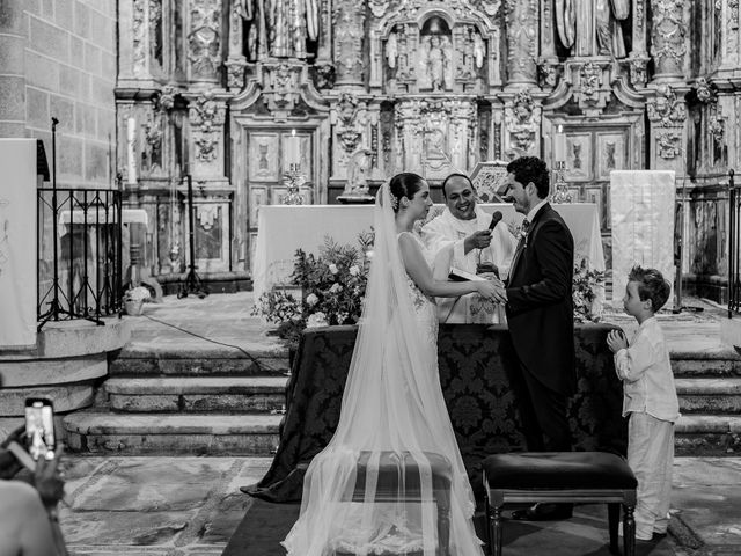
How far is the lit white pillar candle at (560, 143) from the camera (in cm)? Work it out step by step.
Opposite edges: (559, 124), (559, 162)
Physical size ~ 39.1 cm
Size in pixels = 162 - 124 = 38 px
Focal length ~ 1130 px
Depth = focal length * physical size / size in pixels = 1130 * 39.1 / 38 = 1162.7 cm
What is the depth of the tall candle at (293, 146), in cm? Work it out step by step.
Opposite edges: (293, 128), (293, 170)
Physical size ~ 41.5 cm
Size in pixels = 170 - 128 = 42 px
Depth = focal length * physical size / size in pixels = 1130 * 41.5 / 42 = 1116.5 cm
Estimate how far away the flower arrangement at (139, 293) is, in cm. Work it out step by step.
Opposite edges: (125, 293), (150, 293)
Physical size ~ 23.9 cm
Size in pixels = 150 - 125 = 25 px
Depth = focal length * physical size / size in pixels = 1130 * 23.9 / 25 = 1080.3 cm
